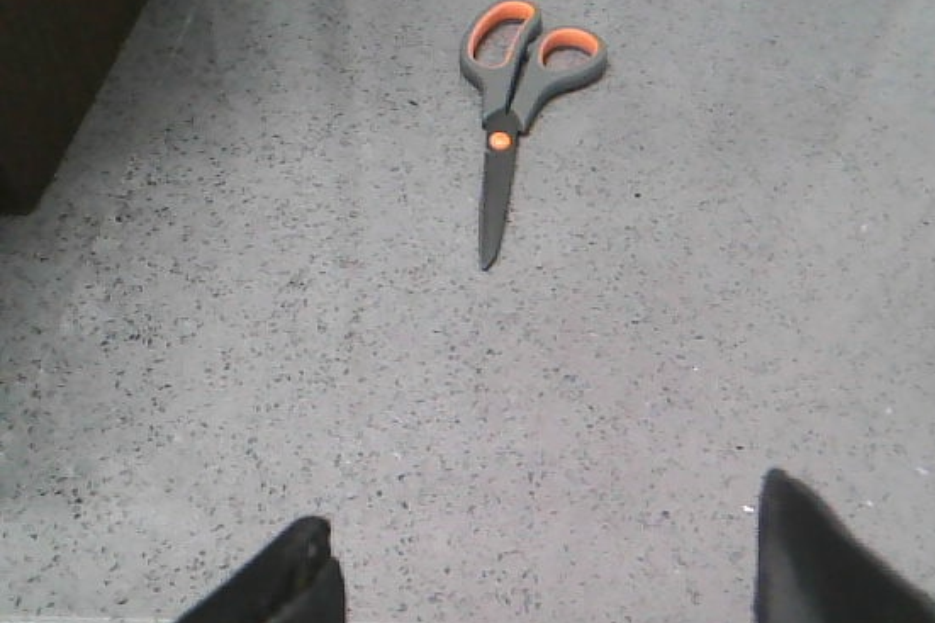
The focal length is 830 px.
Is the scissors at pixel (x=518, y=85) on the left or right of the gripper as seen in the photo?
Left.
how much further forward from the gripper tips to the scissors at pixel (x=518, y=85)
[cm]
36.3 centimetres.
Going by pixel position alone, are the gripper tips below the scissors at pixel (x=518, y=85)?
Yes.
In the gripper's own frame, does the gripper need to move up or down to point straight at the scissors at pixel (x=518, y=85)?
Up.
